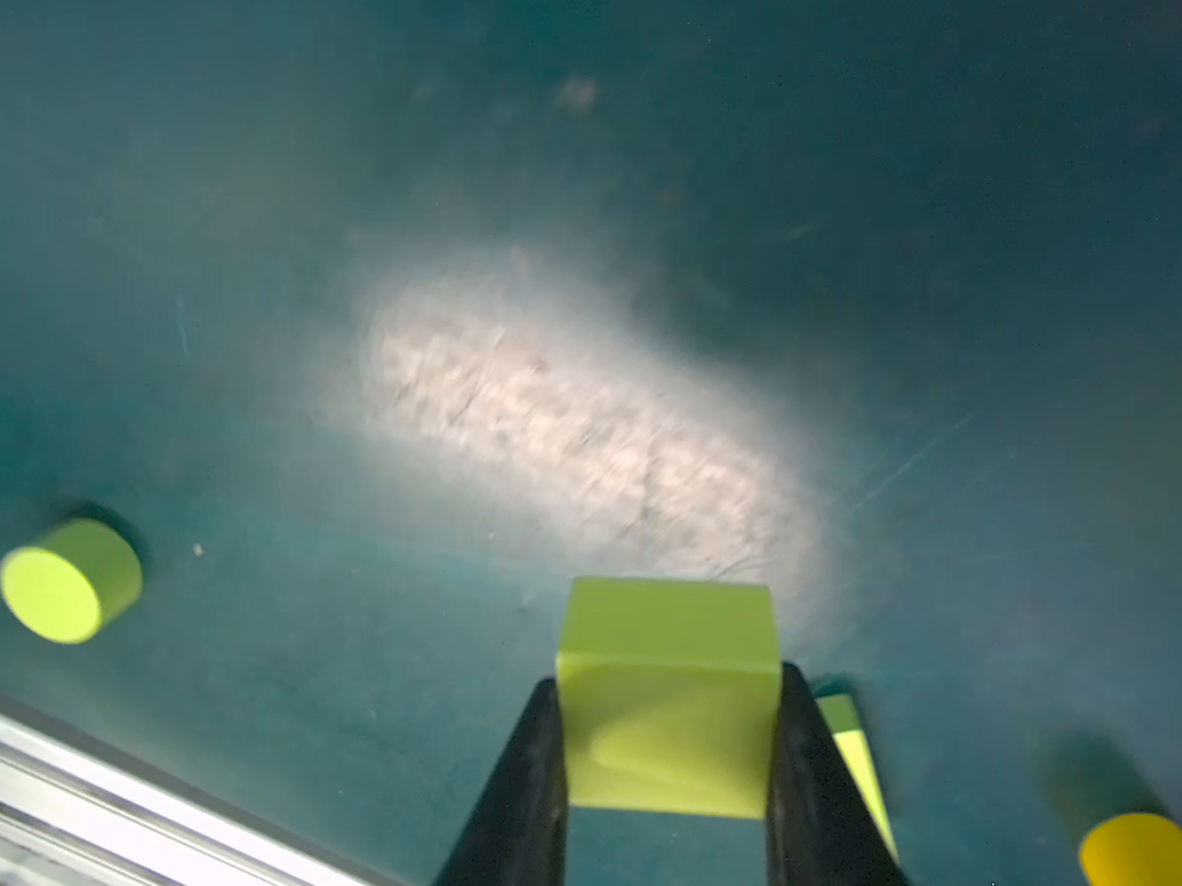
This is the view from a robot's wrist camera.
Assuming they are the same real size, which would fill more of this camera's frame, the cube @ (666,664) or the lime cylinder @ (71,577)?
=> the cube
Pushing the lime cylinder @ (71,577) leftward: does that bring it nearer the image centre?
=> no
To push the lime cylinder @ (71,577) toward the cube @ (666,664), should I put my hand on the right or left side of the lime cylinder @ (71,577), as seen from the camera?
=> left
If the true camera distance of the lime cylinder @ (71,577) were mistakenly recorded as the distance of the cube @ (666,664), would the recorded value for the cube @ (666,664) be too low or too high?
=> too high
